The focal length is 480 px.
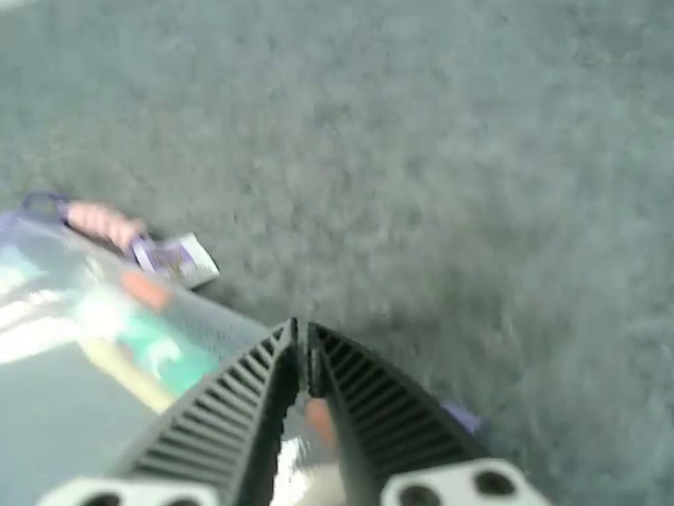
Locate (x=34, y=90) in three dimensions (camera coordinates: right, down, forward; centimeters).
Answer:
(-14.7, -7.9, 23.3)

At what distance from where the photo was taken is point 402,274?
17.9 cm

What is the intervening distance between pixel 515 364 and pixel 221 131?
0.158 m

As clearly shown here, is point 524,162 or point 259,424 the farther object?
point 524,162

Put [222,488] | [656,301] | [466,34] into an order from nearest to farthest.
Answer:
1. [222,488]
2. [656,301]
3. [466,34]

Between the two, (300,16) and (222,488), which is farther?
(300,16)

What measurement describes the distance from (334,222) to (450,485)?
0.126 meters

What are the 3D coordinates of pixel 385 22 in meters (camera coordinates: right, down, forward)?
(0.024, -0.114, 0.241)

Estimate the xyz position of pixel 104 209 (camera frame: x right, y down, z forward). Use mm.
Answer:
(-94, -17, 194)

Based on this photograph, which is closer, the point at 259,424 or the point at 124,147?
the point at 259,424

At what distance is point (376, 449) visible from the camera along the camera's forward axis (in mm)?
85

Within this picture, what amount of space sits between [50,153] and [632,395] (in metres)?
0.252

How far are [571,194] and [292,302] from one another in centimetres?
11.4

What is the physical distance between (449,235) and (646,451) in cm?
9.3

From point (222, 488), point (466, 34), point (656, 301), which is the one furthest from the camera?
point (466, 34)

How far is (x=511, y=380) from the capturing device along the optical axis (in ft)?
0.532

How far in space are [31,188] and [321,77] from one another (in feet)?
0.462

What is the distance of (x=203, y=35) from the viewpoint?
243 mm

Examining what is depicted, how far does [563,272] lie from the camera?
176 millimetres

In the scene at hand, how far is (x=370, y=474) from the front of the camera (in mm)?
80

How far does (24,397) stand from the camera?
16.6 centimetres

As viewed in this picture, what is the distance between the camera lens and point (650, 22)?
0.223 m

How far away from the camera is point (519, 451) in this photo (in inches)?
6.08
